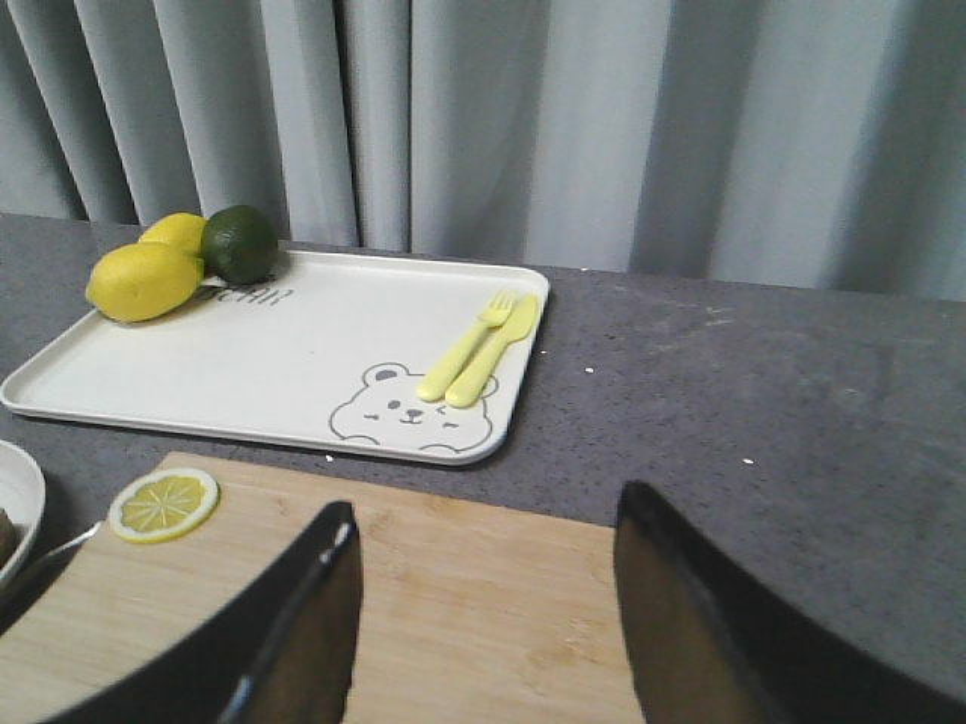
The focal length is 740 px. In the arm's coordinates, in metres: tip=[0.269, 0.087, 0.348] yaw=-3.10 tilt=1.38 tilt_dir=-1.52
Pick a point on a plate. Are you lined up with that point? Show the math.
Plate: at (21, 478)
Spot straight below the gripper: below the picture
Offset right in the picture ≈ -0.288 m
Offset up in the picture ≈ 0.253 m
Picture right, in the arm's axes = (cos(yaw), sin(yaw)) = (cos(-3.10), sin(-3.10)) = (-0.999, -0.042)
Picture up, in the arm's axes = (-sin(yaw), cos(yaw)) = (0.042, -0.999)
Move = offset right × picture right + offset up × picture up = -0.288 × (-0.999, -0.042) + 0.253 × (0.042, -0.999) = (0.298, -0.241) m
Target = tip + move = (0.269, 0.087) + (0.298, -0.241) = (0.567, -0.154) m
Length of the move = √(0.298² + (-0.241)²) = 0.383 m
Lined up (within 0.02 m)? 0.383 ≥ 0.02, so no
